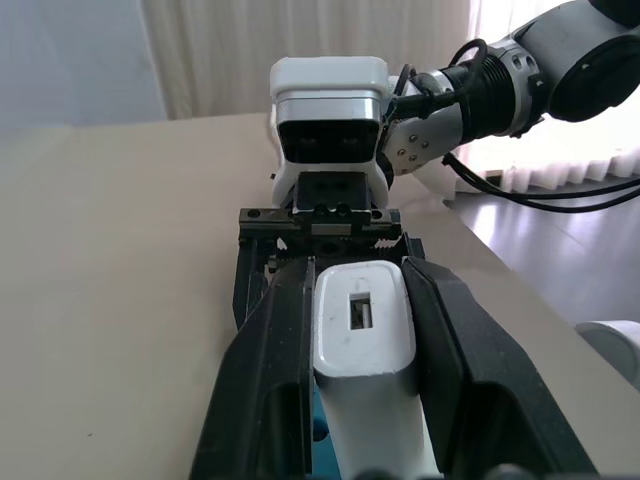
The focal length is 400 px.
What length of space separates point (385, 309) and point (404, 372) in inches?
0.56

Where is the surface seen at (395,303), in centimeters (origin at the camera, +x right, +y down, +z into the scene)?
(1.6, 1.3, 8.4)

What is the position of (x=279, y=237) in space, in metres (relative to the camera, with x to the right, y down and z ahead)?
(-0.020, -0.002, 0.194)

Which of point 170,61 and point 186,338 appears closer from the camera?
point 186,338

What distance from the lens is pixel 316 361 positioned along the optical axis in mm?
76

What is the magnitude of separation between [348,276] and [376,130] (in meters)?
0.089

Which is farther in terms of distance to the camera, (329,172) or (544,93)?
(544,93)

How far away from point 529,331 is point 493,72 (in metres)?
0.173

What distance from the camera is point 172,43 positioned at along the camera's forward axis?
1.148 m

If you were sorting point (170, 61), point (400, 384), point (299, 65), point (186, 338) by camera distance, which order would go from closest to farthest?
point (400, 384)
point (299, 65)
point (186, 338)
point (170, 61)

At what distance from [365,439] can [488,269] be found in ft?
0.633

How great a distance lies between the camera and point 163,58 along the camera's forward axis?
1167mm

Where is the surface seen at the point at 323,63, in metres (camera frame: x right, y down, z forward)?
(0.001, -0.072, 0.158)

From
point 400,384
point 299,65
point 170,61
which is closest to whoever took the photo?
point 400,384

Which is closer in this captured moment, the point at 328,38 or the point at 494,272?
the point at 494,272

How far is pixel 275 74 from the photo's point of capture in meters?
0.159

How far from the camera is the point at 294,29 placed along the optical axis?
1165 millimetres

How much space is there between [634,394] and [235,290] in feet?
0.591

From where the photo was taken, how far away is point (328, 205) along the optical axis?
0.182 m

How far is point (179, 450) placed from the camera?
16.4 cm

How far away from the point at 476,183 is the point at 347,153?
7.77 inches

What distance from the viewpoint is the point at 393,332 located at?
7.8 centimetres

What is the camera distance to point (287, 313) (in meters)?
0.074
